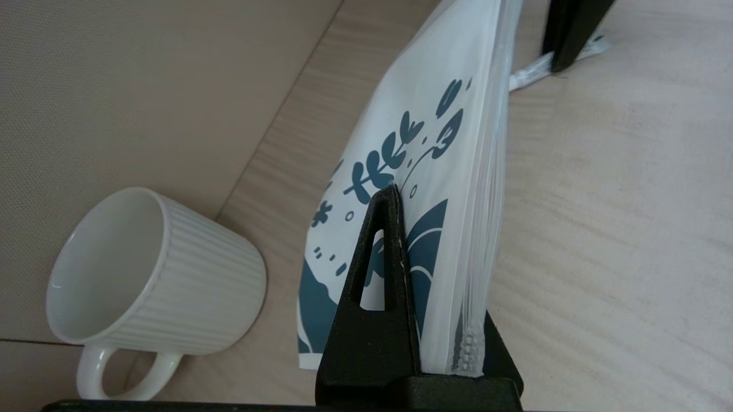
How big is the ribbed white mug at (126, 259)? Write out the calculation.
Real span ~ 11.7 cm
Edge pixels: (92, 208), (190, 354)
Span in pixels = sqrt((190 - 92)**2 + (354 - 208)**2) = 176 px
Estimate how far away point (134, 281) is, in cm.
27.0
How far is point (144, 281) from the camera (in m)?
0.275
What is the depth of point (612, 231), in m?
0.208
